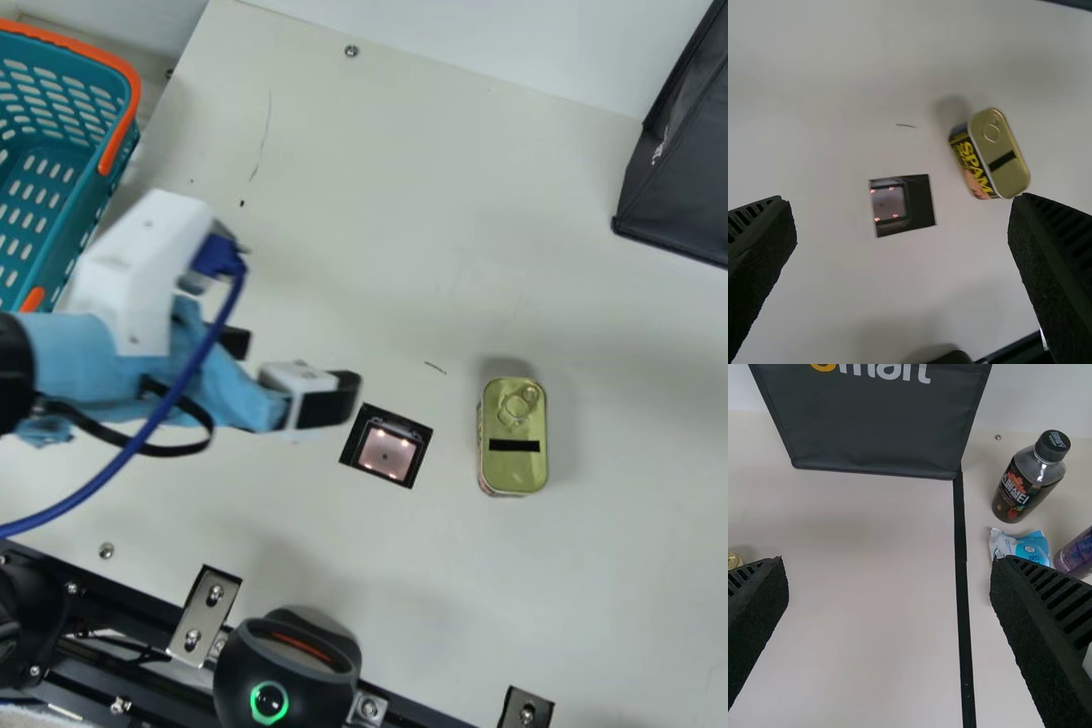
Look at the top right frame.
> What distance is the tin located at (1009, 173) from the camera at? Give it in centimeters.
Approximately 32.6 centimetres.
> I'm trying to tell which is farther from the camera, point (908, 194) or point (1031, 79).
My answer is point (1031, 79).
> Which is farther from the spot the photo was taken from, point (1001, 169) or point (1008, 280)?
Point (1008, 280) is the more distant one.
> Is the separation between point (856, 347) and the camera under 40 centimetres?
Yes.
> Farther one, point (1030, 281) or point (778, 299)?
Looks like point (778, 299).
